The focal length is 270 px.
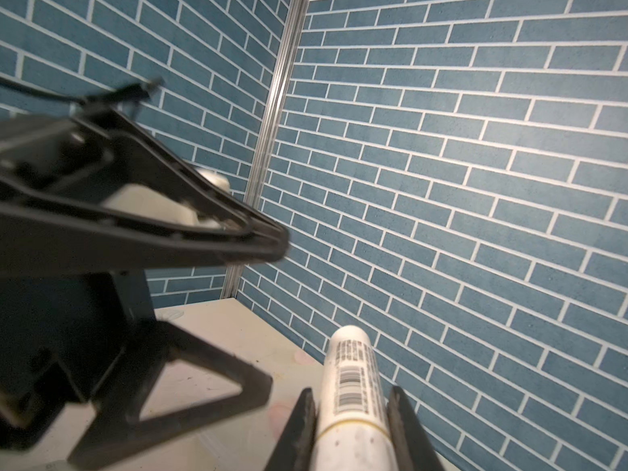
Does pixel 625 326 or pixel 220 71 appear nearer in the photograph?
pixel 625 326

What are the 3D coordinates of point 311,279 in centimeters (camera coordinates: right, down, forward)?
(0.0, 11.1, 72.5)

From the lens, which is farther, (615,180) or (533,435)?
(533,435)

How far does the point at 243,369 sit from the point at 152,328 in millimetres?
57

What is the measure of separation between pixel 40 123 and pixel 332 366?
117 mm

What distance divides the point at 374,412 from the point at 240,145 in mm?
809

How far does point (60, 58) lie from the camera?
0.52m

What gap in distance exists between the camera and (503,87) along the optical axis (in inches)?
18.49

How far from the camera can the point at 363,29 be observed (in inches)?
26.48

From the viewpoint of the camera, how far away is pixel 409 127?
1.906ft

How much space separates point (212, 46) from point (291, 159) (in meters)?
0.29

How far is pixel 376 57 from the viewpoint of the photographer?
2.115ft

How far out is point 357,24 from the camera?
2.245 feet

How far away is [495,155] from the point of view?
0.47m

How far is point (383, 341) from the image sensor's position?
1.921ft

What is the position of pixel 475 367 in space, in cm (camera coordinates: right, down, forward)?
(30.3, 23.2, 46.8)

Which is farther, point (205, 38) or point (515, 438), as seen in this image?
point (205, 38)

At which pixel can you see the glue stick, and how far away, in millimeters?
(350,369), 102 millimeters
